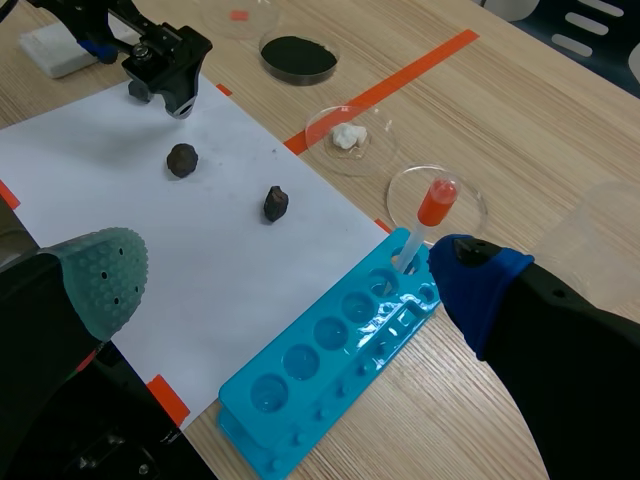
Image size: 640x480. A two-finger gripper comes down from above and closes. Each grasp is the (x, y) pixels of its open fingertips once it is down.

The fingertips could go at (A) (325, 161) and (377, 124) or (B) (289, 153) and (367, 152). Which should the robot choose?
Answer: A

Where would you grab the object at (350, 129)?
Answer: [[310, 140], [385, 136]]

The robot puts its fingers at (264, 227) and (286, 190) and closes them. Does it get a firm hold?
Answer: Yes

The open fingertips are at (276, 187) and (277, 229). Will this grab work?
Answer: Yes

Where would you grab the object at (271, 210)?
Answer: [[255, 199], [297, 217]]

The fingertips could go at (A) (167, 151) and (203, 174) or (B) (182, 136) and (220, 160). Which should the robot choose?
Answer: A

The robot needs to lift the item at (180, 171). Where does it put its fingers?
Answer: [[166, 152], [201, 176]]

